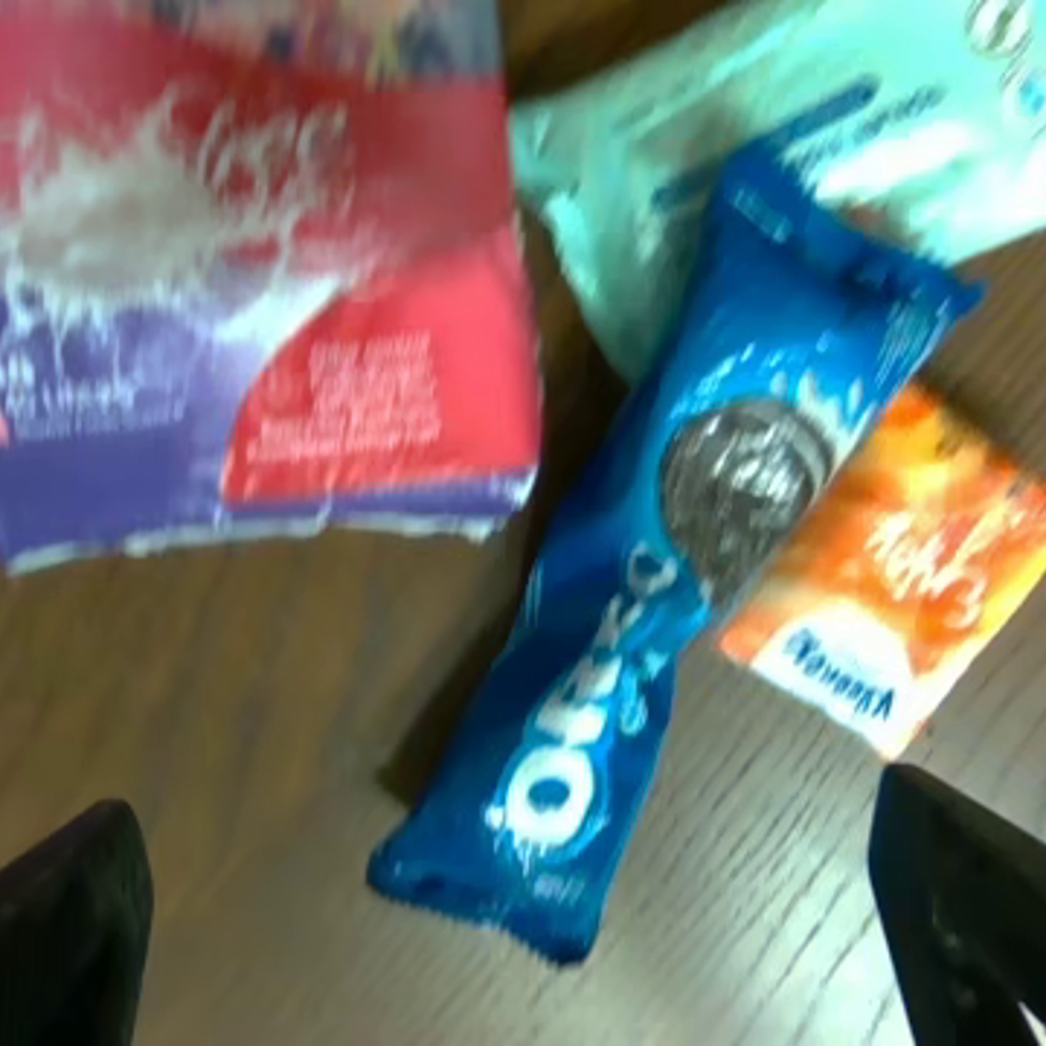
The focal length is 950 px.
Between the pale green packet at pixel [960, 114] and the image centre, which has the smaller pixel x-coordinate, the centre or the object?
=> the centre
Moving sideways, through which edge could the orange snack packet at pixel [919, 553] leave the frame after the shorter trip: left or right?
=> right
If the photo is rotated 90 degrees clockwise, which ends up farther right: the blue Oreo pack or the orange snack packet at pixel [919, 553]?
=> the blue Oreo pack
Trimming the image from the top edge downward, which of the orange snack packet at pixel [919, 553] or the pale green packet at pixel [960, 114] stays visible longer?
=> the orange snack packet
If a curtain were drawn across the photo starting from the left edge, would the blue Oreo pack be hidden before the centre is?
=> no
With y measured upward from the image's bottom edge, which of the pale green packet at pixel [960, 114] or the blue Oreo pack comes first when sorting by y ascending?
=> the blue Oreo pack
